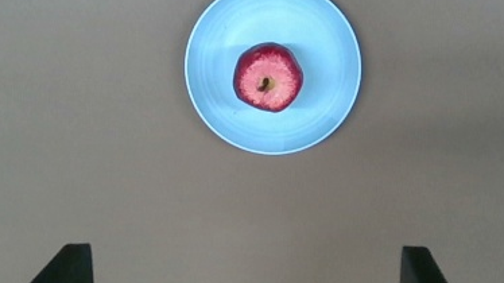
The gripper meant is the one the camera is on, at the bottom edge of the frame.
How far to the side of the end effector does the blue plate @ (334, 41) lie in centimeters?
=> 7 right
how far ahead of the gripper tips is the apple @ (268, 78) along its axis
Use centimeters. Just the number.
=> 37
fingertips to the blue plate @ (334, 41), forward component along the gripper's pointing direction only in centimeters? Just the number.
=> 44
